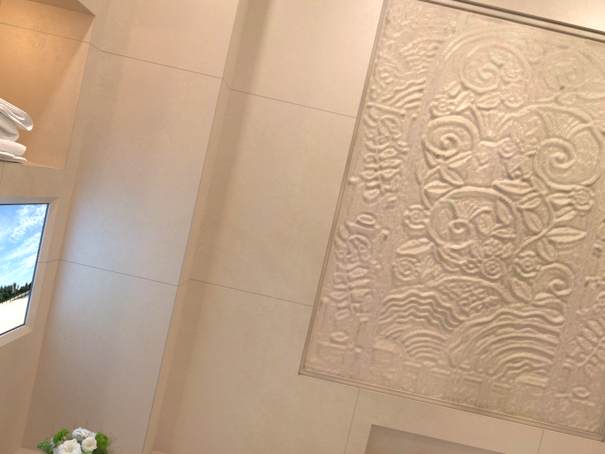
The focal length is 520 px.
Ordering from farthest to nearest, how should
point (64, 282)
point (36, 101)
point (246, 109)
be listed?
point (246, 109), point (64, 282), point (36, 101)

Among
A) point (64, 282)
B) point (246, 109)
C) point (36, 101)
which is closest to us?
point (36, 101)

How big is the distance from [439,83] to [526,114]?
1.00 ft

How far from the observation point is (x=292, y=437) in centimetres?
178

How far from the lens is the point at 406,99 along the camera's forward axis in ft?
5.71

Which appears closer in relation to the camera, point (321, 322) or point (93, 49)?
point (93, 49)

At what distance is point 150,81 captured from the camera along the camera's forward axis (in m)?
1.57

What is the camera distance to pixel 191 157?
5.17ft

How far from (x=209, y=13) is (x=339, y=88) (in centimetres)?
46

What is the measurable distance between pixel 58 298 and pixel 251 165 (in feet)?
2.39

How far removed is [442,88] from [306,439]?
1264 millimetres

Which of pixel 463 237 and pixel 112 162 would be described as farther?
pixel 463 237

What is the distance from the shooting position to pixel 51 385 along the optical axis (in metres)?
1.62

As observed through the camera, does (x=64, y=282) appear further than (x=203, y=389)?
No

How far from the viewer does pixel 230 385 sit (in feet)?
5.80

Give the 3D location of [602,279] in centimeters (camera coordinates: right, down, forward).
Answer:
(101, 18, 177)

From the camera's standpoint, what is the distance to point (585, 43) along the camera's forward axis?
173 cm

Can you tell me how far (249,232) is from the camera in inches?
68.4

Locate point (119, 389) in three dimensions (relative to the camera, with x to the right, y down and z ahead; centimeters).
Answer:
(-56, 50, 162)

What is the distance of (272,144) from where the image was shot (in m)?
1.72

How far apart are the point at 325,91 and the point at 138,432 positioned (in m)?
1.23

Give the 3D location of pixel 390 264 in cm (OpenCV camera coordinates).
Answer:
(30, 13, 177)

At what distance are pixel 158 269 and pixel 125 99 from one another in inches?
20.5
